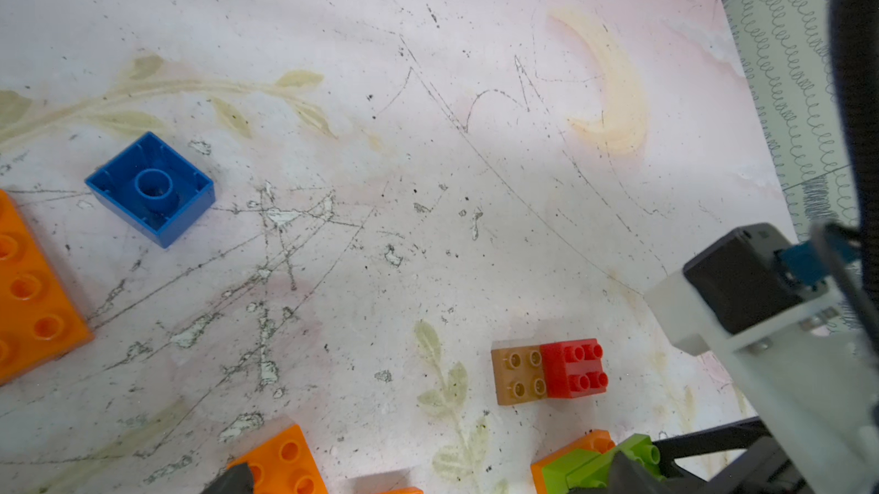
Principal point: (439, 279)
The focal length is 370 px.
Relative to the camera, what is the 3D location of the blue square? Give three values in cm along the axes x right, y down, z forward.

(-12.3, -3.7, 16.1)

